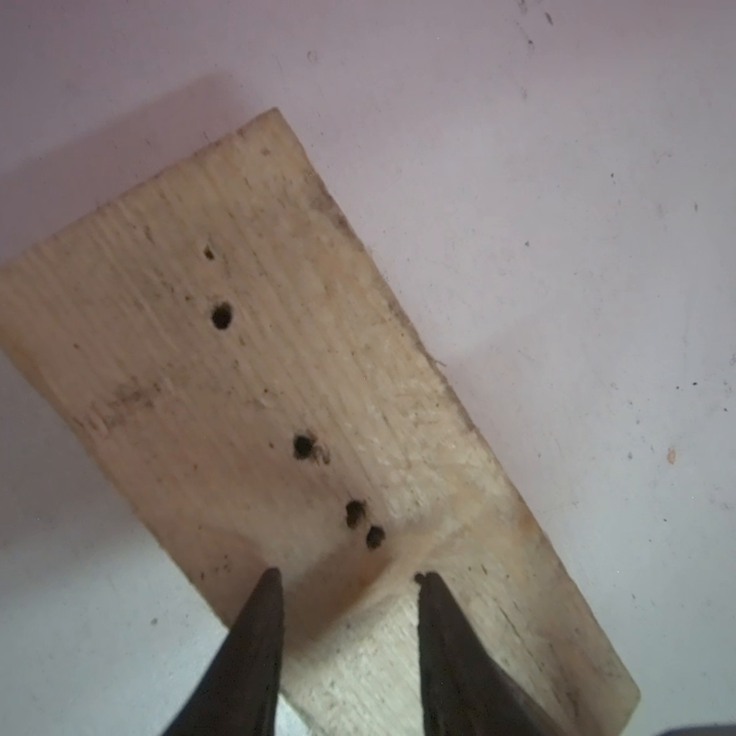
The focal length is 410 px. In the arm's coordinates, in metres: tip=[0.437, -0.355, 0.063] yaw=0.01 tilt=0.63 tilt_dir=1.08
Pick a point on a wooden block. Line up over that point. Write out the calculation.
Wooden block: at (205, 325)
Going straight down, the gripper lands at: (335, 576)
Gap right in the image ≈ -0.032 m
Gap up in the image ≈ 0.058 m
Image right, in the arm's axes = (cos(yaw), sin(yaw)) = (cos(0.01), sin(0.01)) = (1.000, 0.010)
Image up, in the arm's axes = (-sin(yaw), cos(yaw)) = (-0.010, 1.000)
Move = gap right × image right + gap up × image up = -0.032 × (1.000, 0.010) + 0.058 × (-0.010, 1.000) = (-0.033, 0.058) m
Goal = tip + move = (0.437, -0.355) + (-0.033, 0.058) = (0.404, -0.297) m
Distance to move = √((-0.033)² + 0.058²) = 0.067 m
Lined up before moving (within 0.02 m)? 0.067 ≥ 0.02, so no
